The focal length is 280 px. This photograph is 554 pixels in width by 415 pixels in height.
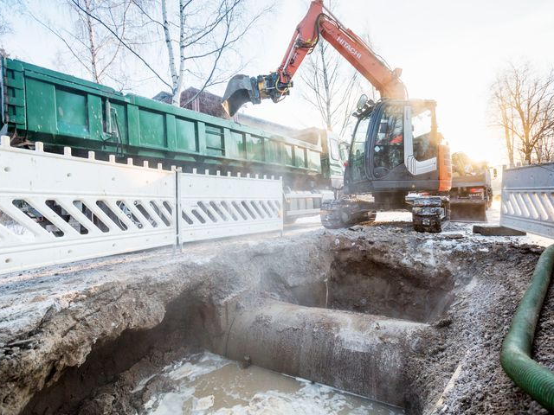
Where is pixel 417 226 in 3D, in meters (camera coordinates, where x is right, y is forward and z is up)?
(2.73, 5.54, -0.36)

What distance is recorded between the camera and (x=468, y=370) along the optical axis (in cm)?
183

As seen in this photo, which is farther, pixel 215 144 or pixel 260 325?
pixel 215 144

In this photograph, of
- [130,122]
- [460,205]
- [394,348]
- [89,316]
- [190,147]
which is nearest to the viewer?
[89,316]

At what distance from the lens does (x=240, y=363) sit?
3.12 m

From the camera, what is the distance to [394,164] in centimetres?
651

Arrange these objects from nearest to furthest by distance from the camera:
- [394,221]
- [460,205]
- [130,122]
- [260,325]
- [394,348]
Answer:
[394,348] → [260,325] → [130,122] → [394,221] → [460,205]

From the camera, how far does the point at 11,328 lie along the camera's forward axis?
167 centimetres

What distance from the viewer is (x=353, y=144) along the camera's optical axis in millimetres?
7558

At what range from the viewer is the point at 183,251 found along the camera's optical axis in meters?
4.04

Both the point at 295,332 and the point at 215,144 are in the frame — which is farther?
the point at 215,144

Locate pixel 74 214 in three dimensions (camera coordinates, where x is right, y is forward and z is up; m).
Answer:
(-2.03, 2.78, -0.07)

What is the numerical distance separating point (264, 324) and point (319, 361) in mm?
697

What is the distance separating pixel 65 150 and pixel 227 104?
5400mm

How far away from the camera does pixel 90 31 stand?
11264 mm

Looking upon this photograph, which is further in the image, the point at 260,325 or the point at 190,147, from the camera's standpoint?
the point at 190,147

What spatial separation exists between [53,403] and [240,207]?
335cm

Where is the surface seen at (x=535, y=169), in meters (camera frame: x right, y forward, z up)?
(3.93, 4.38, 0.59)

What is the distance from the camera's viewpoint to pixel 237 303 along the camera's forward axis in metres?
3.45

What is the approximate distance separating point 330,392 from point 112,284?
2.23 metres

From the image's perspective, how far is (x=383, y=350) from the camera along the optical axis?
2593mm

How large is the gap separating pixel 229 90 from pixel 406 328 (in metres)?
6.99

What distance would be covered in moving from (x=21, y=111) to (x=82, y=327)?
3.66 m
